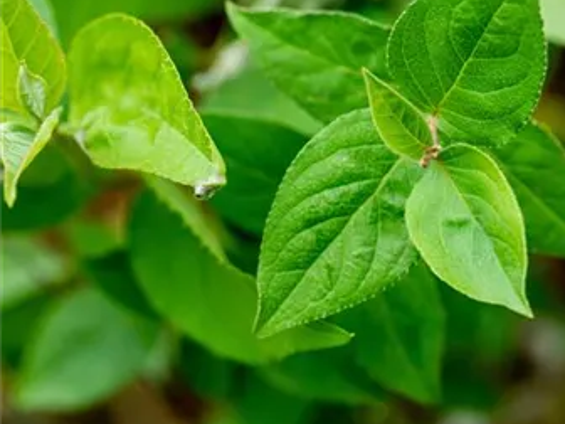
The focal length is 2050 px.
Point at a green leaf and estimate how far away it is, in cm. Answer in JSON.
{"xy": [335, 226], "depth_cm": 39.7}
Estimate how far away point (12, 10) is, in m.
0.416
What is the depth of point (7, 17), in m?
0.417
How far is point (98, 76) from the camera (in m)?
0.438
